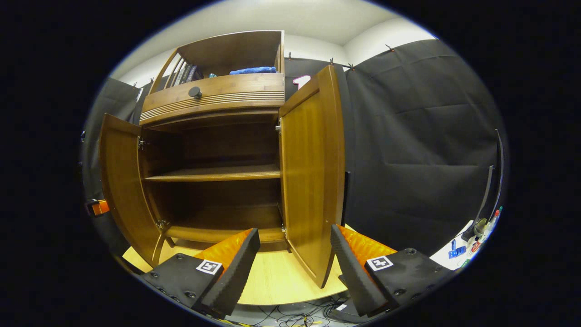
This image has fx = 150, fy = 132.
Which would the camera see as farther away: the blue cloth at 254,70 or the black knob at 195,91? the blue cloth
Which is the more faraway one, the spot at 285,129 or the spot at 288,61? the spot at 288,61
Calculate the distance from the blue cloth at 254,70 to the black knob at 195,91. ~23.9 cm
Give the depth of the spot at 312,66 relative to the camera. ~101.1 cm
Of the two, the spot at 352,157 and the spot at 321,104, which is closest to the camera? the spot at 321,104
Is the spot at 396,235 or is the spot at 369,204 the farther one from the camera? the spot at 369,204
